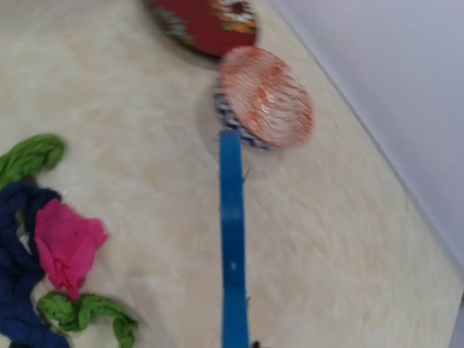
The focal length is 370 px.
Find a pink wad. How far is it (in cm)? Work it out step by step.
Position in the image: (68, 238)
Edge pixels: (34, 235), (93, 263)
Size in pixels = sqrt((93 - 34)^2 + (263 - 235)^2) = 65 px
True size ≈ 4.5 cm
Depth = focal length * true size / size in pixels = 370 * 4.5 / 65 = 25.6 cm
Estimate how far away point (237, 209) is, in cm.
11.8
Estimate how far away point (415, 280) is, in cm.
48.9
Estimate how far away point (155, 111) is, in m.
0.351
